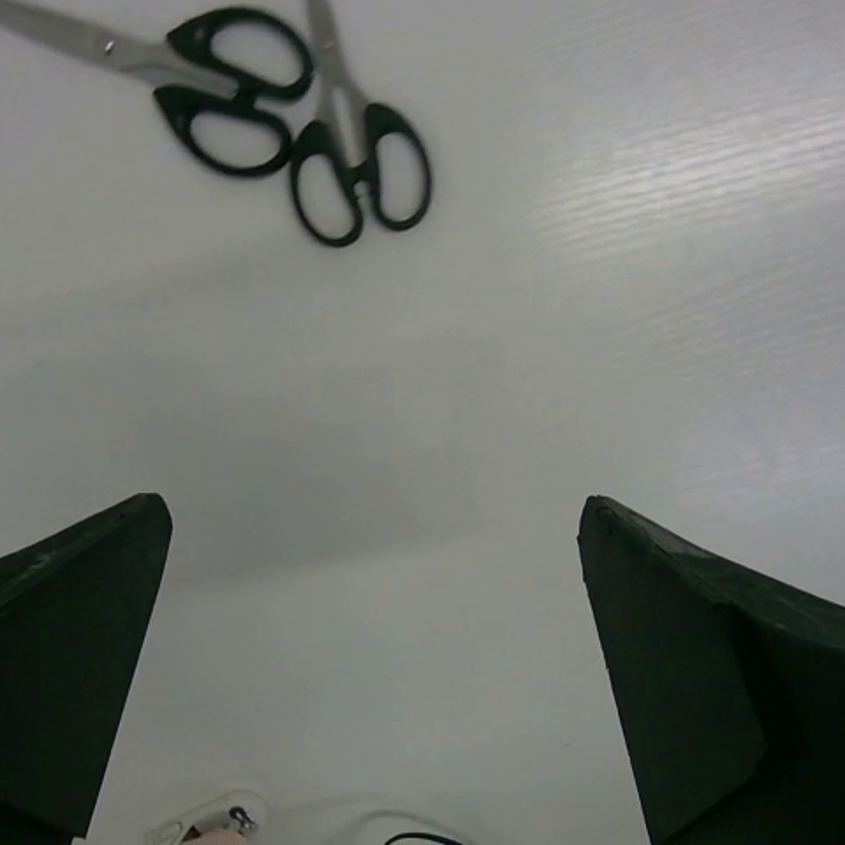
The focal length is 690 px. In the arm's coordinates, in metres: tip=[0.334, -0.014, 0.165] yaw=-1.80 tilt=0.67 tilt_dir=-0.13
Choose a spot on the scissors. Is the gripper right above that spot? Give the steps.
Scissors: pixel (199, 83)
Where the gripper would land: (416, 388)
Error right in the image ≈ -0.087 m
Error up in the image ≈ 0.127 m
Image right, in the arm's axes = (cos(yaw), sin(yaw)) = (cos(-1.80), sin(-1.80)) = (-0.227, -0.974)
Image up, in the arm's axes = (-sin(yaw), cos(yaw)) = (0.974, -0.227)
Move = error right × image right + error up × image up = -0.087 × (-0.227, -0.974) + 0.127 × (0.974, -0.227) = (0.143, 0.056) m
New position = tip + move = (0.334, -0.014) + (0.143, 0.056) = (0.477, 0.042) m
Length of the move = √(0.143² + 0.056²) = 0.154 m
Lined up (within 0.02 m)? 0.154 ≥ 0.02, so no
